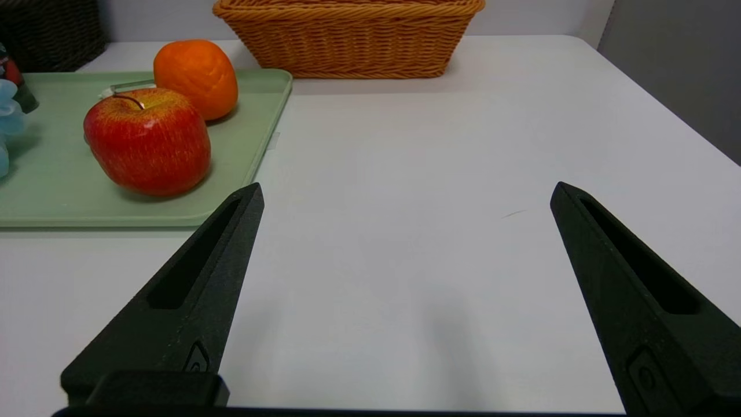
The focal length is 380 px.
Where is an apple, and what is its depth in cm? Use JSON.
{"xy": [142, 125], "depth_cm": 24.6}
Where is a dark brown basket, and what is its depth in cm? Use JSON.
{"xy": [52, 38], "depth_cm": 45.7}
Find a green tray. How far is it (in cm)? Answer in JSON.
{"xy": [58, 190], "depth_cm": 30.3}
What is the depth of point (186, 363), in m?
0.069
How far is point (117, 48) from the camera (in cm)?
57.0
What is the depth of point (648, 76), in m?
0.641
